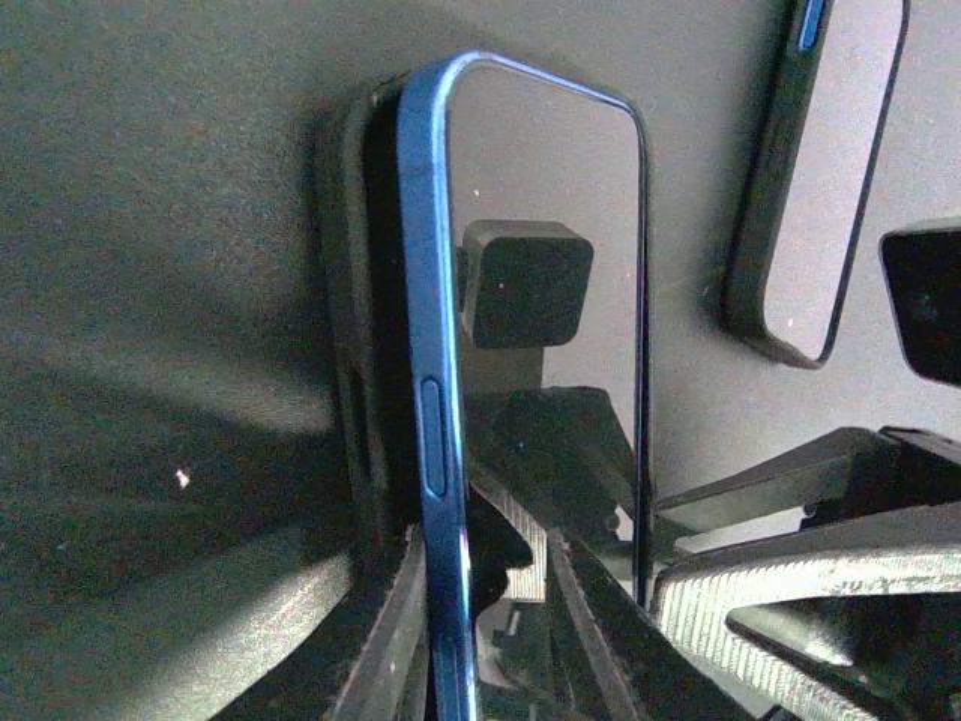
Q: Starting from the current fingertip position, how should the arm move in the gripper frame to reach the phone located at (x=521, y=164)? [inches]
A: right: 0.2 inches; up: 2.3 inches; forward: 1.2 inches
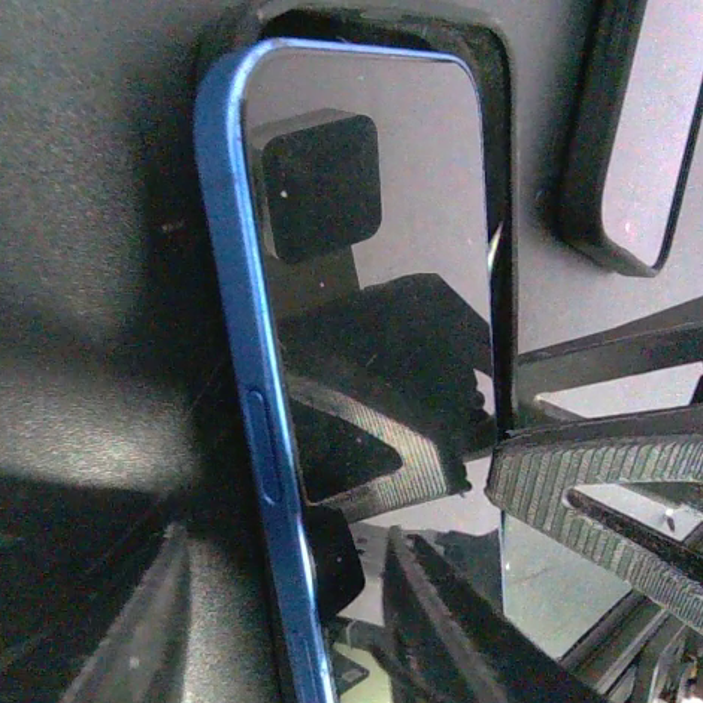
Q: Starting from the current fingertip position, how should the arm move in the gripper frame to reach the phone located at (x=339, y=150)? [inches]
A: right: 0.3 inches; up: 2.5 inches; forward: 0.7 inches
